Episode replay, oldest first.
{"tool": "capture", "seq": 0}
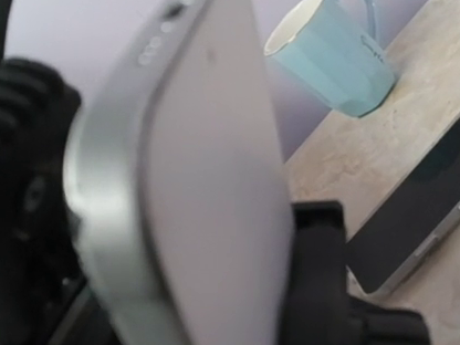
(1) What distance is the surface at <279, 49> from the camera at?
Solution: About 0.494 meters from the camera.
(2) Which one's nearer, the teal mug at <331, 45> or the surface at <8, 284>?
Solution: Closer: the surface at <8, 284>
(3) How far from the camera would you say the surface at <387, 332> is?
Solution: Close to 0.098 meters.
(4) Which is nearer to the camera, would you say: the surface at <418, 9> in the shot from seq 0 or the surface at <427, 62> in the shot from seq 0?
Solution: The surface at <427, 62> in the shot from seq 0 is the nearer one.
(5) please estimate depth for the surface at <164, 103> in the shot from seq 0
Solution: It's about 0.056 meters away.
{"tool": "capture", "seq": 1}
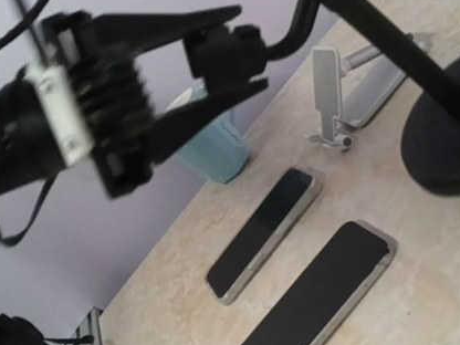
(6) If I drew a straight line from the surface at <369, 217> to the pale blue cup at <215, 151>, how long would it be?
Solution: Around 0.294 meters, point to point.
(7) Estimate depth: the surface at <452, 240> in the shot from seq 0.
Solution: Somewhere near 0.335 meters.
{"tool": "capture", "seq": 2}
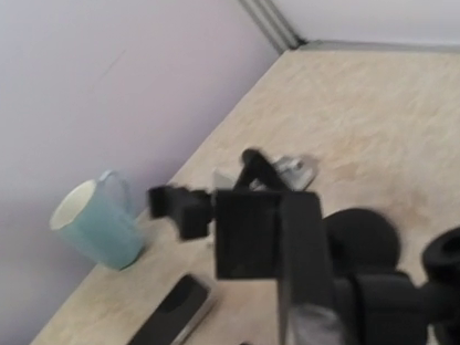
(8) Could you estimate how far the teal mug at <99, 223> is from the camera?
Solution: Depth: 0.709 meters.
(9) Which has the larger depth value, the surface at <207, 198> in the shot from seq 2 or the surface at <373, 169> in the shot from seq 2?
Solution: I'd go with the surface at <373, 169> in the shot from seq 2.
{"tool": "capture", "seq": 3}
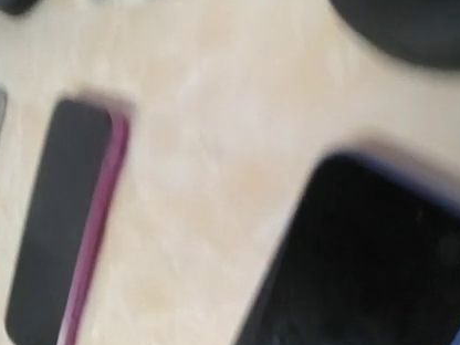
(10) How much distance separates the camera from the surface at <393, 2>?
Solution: It's roughly 0.167 meters from the lens.
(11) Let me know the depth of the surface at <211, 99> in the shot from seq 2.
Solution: Somewhere near 0.932 meters.
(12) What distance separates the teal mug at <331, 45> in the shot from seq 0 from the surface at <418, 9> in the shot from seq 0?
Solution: Around 0.220 meters, point to point.
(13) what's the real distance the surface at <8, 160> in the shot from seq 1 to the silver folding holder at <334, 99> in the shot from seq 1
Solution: 0.325 meters or so.
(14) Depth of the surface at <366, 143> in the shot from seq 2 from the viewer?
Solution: The depth is 0.613 meters.
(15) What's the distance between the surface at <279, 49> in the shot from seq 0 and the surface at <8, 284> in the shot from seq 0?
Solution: Roughly 0.424 meters in a straight line.
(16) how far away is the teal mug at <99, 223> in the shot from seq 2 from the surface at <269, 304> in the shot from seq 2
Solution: About 0.275 meters.
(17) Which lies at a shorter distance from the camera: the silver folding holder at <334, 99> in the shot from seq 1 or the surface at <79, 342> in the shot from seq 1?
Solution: It looks like the silver folding holder at <334, 99> in the shot from seq 1 is nearer.
